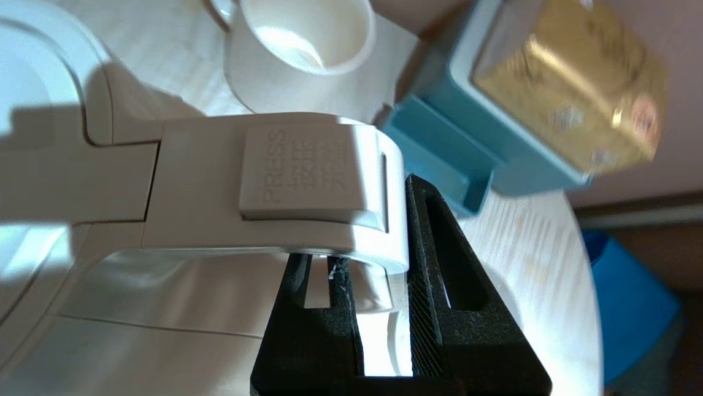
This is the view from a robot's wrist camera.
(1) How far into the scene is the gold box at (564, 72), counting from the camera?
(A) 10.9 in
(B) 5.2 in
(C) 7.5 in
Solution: (A)
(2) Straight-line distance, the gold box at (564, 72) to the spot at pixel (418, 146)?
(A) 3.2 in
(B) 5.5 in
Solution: (B)
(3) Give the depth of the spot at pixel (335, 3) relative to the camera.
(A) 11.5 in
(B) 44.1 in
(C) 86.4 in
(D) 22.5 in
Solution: (A)
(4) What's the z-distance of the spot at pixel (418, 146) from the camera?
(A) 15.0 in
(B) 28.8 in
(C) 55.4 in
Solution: (A)
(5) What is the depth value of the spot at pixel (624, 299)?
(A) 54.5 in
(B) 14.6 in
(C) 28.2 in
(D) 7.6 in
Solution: (C)
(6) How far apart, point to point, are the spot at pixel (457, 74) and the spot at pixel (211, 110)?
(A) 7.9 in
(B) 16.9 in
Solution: (A)
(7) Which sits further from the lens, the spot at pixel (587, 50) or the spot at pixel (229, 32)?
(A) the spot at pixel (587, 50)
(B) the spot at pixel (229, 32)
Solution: (B)
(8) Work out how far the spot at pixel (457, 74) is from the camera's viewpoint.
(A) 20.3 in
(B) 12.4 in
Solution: (B)
